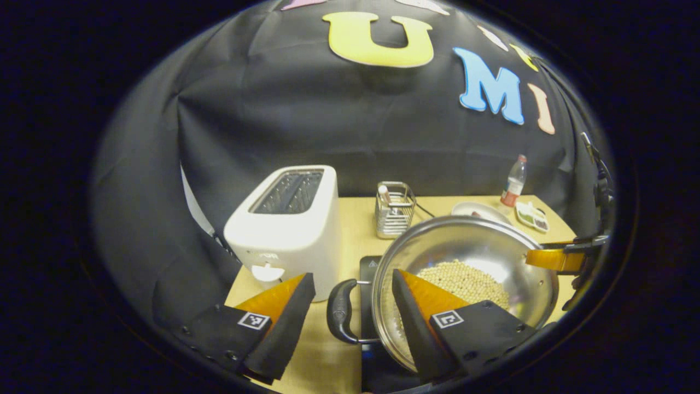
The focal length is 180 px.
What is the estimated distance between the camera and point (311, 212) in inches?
8.31

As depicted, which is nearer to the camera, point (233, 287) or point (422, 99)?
point (233, 287)

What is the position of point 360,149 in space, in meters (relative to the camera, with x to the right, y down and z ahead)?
(0.030, -0.163, 0.481)

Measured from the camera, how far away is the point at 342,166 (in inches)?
20.14

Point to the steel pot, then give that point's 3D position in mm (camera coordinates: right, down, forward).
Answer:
(482, 241), at (219, 78, 220)

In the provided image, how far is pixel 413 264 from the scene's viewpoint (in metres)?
0.217

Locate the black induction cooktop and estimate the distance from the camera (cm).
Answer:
[371, 268], 26.2 cm

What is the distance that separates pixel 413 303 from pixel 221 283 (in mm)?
481

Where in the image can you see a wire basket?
(395, 210)

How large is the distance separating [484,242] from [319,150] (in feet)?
1.537

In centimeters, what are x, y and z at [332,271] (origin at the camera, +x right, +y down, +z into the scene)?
(-2.6, 12.3, 24.0)

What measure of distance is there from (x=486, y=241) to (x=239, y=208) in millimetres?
393

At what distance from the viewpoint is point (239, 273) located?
11.64 inches

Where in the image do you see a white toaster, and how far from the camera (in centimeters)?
[290,230], 18.0 centimeters

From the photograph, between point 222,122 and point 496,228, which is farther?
point 222,122

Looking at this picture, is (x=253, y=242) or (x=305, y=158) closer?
(x=253, y=242)

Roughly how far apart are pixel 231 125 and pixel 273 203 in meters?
0.387

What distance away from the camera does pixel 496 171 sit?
51.4 cm

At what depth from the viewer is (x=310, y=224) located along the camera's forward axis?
0.191m

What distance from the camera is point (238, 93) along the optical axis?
0.335 metres

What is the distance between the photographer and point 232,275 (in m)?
0.377
